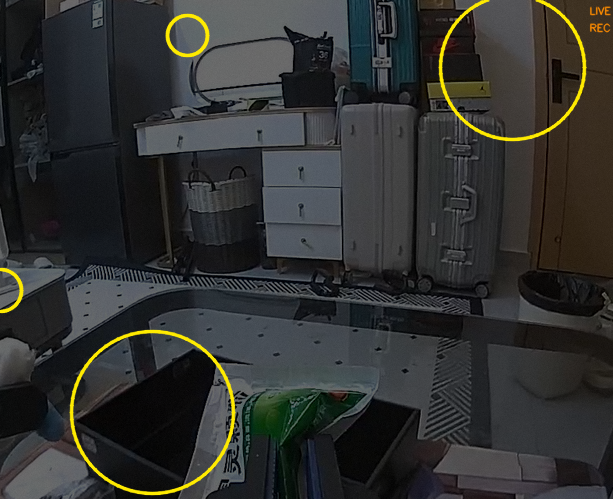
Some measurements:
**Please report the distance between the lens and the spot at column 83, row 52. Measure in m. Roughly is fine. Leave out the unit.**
2.1

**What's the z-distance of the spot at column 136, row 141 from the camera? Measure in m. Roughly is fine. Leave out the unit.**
2.3

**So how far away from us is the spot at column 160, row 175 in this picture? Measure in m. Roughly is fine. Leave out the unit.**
2.4

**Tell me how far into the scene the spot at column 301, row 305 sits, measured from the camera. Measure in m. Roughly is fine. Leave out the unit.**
0.7

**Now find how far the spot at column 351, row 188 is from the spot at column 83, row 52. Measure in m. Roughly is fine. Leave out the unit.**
1.5

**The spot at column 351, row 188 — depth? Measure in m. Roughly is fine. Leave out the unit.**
1.9

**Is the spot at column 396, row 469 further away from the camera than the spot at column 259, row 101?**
No.

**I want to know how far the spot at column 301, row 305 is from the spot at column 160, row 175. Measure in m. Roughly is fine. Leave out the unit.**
1.9

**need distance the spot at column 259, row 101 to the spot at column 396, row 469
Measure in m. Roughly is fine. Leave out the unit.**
1.9

